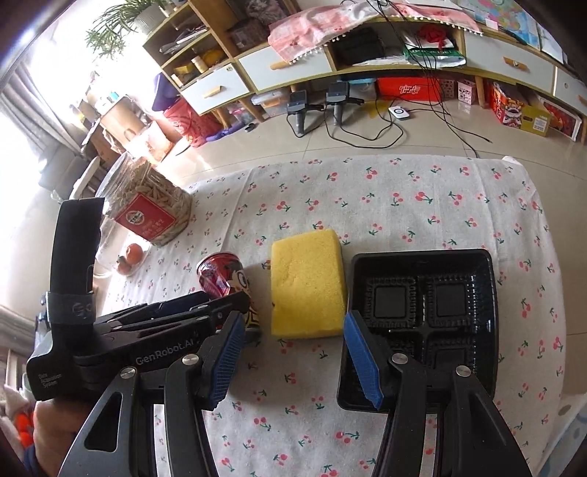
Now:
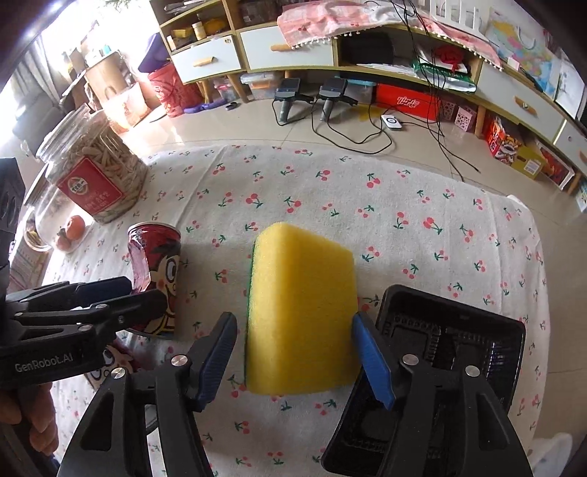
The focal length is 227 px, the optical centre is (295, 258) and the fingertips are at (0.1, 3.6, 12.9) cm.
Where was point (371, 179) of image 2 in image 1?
[369, 172]
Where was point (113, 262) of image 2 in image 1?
[176, 273]
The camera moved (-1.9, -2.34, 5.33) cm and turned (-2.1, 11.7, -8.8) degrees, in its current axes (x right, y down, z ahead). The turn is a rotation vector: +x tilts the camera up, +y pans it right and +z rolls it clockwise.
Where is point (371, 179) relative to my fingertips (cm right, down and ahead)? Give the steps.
Match in image 1: (369, 172)
Lens distortion: too large to triangulate
Estimated depth ~ 18.7 cm
Right of the camera ~ 6.8 cm
Down from the camera ~ -7.1 cm
From the fingertips = (right, down, depth) - fingertips = (6.8, -7.1, 18.7) - (0.1, 3.6, 12.9) = (6.7, -10.7, 5.8) cm
Would closing now pinch that exact spot? no
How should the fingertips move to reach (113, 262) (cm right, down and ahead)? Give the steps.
Match in image 1: (176, 273)
Lens distortion: too large to triangulate
Estimated depth ~ 19.2 cm
Right of the camera ~ -20.2 cm
Down from the camera ~ 0.5 cm
From the fingertips = (right, down, depth) - fingertips = (-20.2, 0.5, 19.2) - (0.1, 3.6, 12.9) = (-20.3, -3.1, 6.3) cm
Would closing now pinch that exact spot? no
